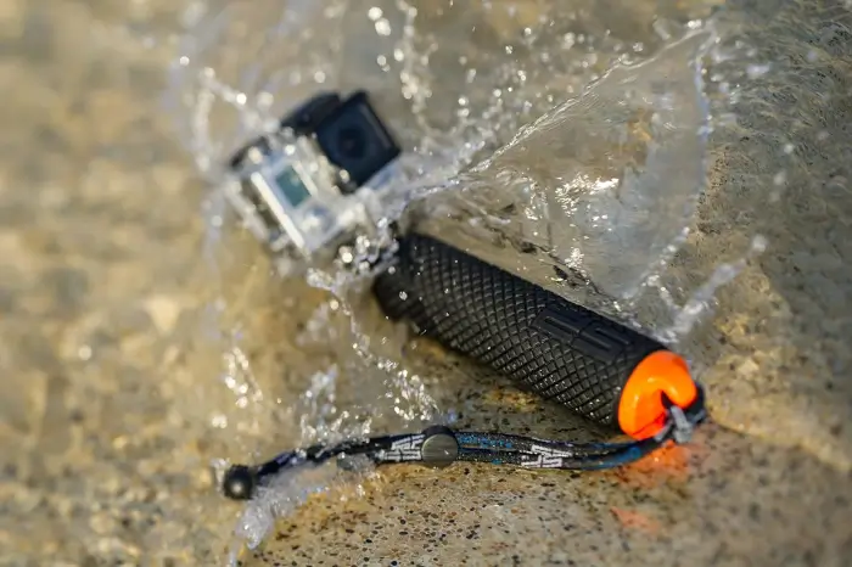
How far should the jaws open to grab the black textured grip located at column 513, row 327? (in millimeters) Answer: 36 millimeters
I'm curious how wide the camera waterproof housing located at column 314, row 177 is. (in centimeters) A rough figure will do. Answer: 7 centimeters
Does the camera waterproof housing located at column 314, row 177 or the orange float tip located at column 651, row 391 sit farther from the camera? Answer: the camera waterproof housing
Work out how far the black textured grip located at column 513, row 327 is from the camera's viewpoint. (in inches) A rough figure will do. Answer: 20 inches
